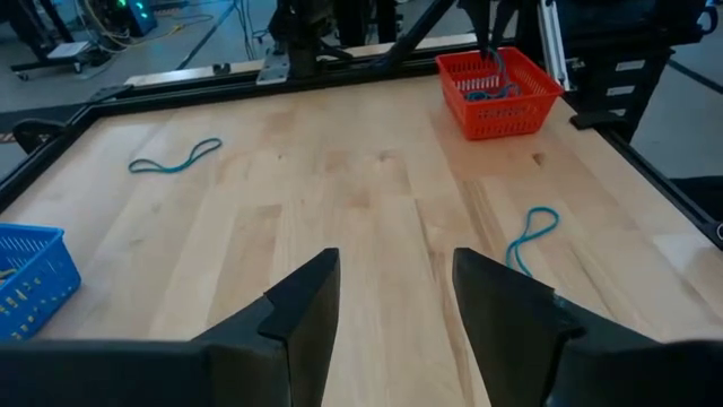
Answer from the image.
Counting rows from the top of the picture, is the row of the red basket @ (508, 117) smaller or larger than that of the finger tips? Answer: Smaller.
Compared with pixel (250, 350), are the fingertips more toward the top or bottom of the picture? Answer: Top.
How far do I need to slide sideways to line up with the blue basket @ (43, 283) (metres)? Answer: Left by 0.273 metres.
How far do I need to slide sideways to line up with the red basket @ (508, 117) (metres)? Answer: Right by 0.153 metres.
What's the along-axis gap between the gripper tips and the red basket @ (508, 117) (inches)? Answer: Approx. 12.9 inches.
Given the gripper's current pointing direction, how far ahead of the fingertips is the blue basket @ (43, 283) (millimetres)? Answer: Approx. 159 millimetres.
